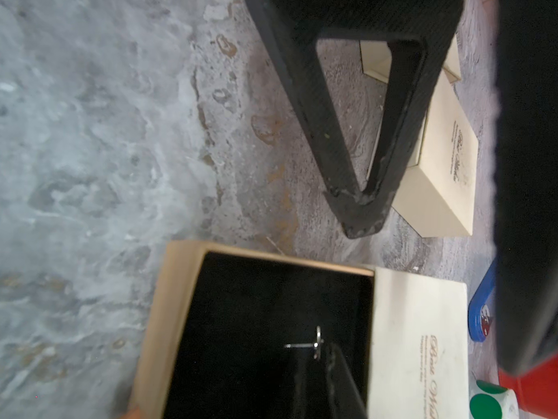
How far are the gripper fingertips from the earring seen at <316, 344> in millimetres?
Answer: 6 mm
